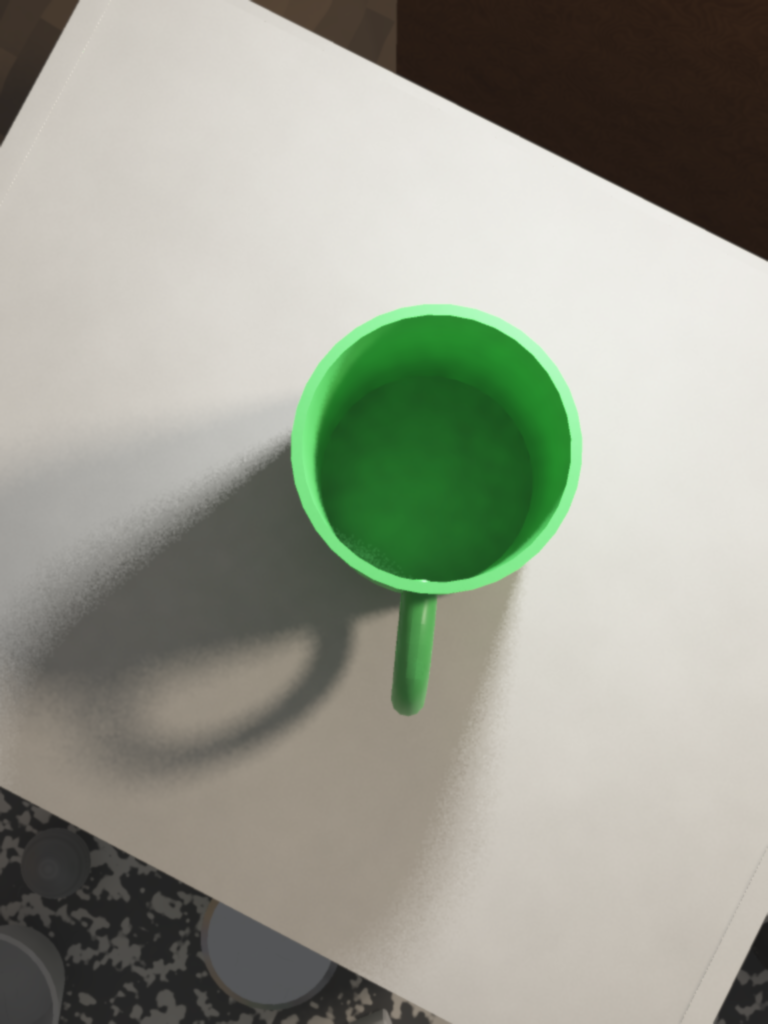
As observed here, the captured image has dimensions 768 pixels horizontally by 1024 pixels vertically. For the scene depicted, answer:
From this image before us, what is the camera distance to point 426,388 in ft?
1.680

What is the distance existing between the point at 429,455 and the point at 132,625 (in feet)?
0.385

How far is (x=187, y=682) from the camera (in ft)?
1.673

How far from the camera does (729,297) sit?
518 millimetres

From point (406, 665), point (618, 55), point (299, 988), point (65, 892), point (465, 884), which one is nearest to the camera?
point (406, 665)

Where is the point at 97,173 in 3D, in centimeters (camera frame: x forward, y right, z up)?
(52.1, -10.0, 11.8)

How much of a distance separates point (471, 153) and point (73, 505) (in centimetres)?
18.5

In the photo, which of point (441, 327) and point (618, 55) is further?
point (618, 55)

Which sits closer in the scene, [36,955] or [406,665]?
[406,665]

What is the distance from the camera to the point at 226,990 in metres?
0.770

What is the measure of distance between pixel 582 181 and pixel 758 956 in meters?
0.523

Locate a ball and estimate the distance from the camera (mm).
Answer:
(55,863), 842 mm

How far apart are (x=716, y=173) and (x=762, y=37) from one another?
0.808 feet

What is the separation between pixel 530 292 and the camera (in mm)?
518

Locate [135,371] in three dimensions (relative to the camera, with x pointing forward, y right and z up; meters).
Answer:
(0.517, -0.086, 0.049)

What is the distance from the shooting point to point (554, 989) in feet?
1.651

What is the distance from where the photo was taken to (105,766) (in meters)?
0.508

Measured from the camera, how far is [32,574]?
513 mm
